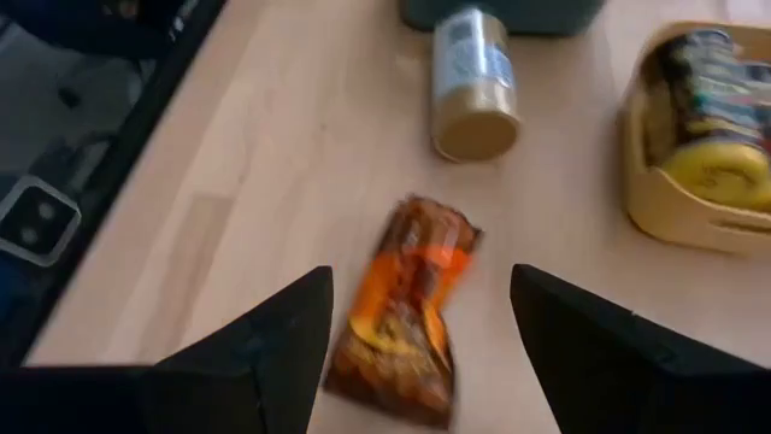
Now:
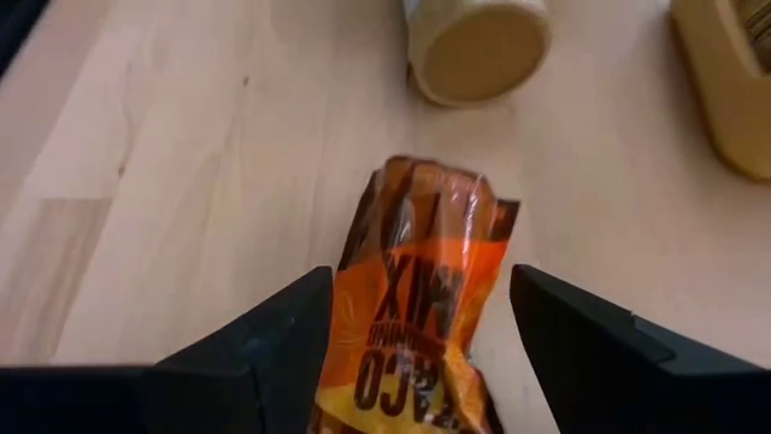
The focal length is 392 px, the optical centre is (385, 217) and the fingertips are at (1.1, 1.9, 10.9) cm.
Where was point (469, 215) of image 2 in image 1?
[449, 235]
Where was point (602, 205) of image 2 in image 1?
[545, 238]
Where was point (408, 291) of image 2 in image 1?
[410, 273]
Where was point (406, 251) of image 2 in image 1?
[412, 251]
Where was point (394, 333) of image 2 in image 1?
[399, 296]
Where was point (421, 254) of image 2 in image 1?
[420, 254]
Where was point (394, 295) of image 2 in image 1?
[401, 275]
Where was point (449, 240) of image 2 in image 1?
[437, 248]
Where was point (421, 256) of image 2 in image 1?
[419, 254]
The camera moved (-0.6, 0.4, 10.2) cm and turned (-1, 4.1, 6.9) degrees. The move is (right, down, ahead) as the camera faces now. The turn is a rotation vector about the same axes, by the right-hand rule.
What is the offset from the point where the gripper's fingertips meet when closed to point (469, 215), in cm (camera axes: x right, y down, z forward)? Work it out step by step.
In image 1: (449, 235)
Lens distortion: small
Without the rotation = (449, 235) rotated by (1, -4.1, -6.9) degrees = (422, 222)
Disparity in x = 422 - 469 = -47 px
Pixels from centre = 422 - 385 = 37 px
Depth = (focal length * move right - pixels from centre * move ahead) / disparity = (392 * (-0.6) - 37 * 10.2) / (-47) = (-235.2 - 377.4) / (-47) = -612.6 / (-47) = 13.0 cm
Right of the camera = (x - centre x) * depth / focal length = (469 - 385) * 13.0 / 392 = 2.8 cm
Down from the camera = (y - centre y) * depth / focal length = (215 - 217) * 13.0 / 392 = -0.1 cm
Offset = (right, down, depth) - fingertips = (2.8, -0.1, 13.0) - (1.1, 1.9, 10.9) = (1.7, -2.0, 2.1) cm
If I closed now, would that point be between the fingertips? no
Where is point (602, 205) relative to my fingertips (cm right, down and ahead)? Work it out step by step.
In image 1: (545, 238)
Lens distortion: small
Without the rotation = (545, 238) rotated by (1, -4.1, -6.9) degrees = (514, 214)
Disparity in x = 514 - 602 = -88 px
Pixels from centre = 514 - 385 = 129 px
Depth = (focal length * move right - pixels from centre * move ahead) / disparity = (392 * (-0.6) - 129 * 10.2) / (-88) = (-235.2 - 1315.8) / (-88) = -1551 / (-88) = 17.6 cm
Right of the camera = (x - centre x) * depth / focal length = (602 - 385) * 17.6 / 392 = 9.7 cm
Down from the camera = (y - centre y) * depth / focal length = (205 - 217) * 17.6 / 392 = -0.5 cm
Offset = (right, down, depth) - fingertips = (9.7, -0.5, 17.6) - (1.1, 1.9, 10.9) = (8.6, -2.4, 6.7) cm
If I closed now, would that point be between the fingertips? no
